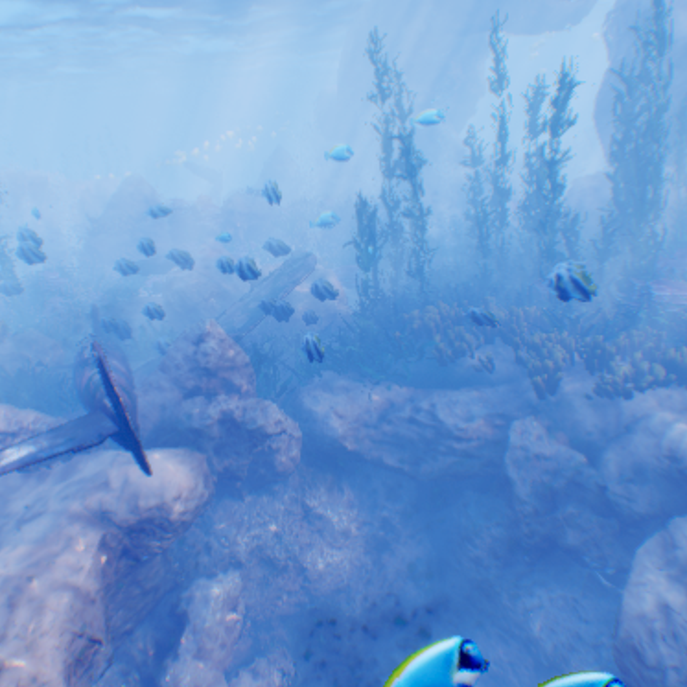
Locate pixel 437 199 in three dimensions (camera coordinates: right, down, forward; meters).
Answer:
(5.13, -8.26, 33.65)

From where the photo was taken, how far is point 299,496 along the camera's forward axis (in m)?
12.8

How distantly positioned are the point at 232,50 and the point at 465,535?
45.0 metres

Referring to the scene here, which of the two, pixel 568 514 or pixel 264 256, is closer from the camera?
pixel 568 514

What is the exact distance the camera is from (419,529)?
1404 centimetres

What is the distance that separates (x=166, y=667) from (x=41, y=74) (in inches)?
2000

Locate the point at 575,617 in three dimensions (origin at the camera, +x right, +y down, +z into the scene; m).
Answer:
(4.09, 4.90, 11.45)

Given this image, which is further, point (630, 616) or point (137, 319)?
point (137, 319)

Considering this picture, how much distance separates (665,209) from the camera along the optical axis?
67.7ft

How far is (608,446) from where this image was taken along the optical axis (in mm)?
11631

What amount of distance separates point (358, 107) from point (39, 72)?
27.3 metres

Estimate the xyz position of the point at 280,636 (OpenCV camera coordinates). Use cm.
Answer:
(-141, 613, 1280)

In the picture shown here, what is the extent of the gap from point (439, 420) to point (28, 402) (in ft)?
32.0

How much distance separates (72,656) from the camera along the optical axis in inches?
288

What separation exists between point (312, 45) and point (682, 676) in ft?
168

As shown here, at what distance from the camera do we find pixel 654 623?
867 cm

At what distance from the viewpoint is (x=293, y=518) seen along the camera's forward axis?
12556mm

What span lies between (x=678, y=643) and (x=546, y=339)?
6327mm

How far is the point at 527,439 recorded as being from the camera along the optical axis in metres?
12.0

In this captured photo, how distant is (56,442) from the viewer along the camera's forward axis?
838 cm

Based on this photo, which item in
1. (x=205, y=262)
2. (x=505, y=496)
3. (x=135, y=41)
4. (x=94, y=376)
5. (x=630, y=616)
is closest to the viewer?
(x=630, y=616)

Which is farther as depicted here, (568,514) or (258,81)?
(258,81)

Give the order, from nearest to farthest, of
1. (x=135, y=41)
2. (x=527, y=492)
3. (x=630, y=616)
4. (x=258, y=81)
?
1. (x=630, y=616)
2. (x=527, y=492)
3. (x=135, y=41)
4. (x=258, y=81)
